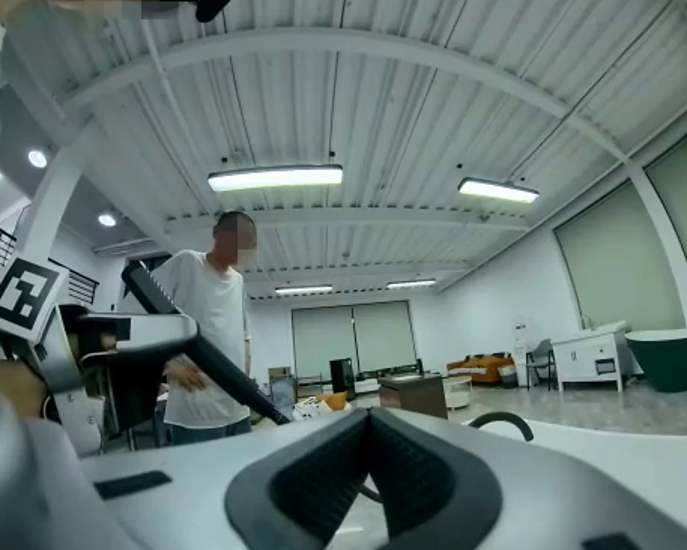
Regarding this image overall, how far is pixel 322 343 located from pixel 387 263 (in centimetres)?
239.7

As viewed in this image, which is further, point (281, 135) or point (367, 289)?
point (367, 289)

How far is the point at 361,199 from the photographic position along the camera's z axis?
108.88 inches

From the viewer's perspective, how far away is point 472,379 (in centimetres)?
406.3

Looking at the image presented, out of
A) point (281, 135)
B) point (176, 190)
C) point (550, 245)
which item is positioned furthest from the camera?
point (550, 245)

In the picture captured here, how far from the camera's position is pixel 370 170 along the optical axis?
7.648 feet

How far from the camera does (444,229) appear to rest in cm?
354.9

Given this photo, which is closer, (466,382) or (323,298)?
(466,382)

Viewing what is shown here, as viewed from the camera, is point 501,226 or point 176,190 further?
point 501,226

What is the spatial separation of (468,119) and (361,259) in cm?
302.1

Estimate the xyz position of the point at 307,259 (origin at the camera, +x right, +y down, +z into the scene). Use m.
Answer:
(-0.658, -0.289, 4.143)

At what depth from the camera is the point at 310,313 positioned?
538.6cm

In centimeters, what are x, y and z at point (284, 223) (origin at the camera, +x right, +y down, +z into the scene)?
(-71.5, -63.2, 273.3)

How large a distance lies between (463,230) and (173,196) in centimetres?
423.3

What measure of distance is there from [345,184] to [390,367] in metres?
4.288

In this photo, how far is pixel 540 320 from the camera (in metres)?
3.101

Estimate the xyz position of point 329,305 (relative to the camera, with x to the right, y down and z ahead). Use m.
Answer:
(-0.333, 0.745, 5.465)

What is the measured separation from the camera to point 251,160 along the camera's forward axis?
6.705ft

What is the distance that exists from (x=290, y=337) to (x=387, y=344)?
2.322 meters

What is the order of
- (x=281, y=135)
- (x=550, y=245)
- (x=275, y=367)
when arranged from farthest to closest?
(x=275, y=367) > (x=550, y=245) > (x=281, y=135)

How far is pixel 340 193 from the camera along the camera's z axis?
264.2 cm

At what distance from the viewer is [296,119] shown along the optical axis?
1717mm

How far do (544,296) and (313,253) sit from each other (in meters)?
4.158
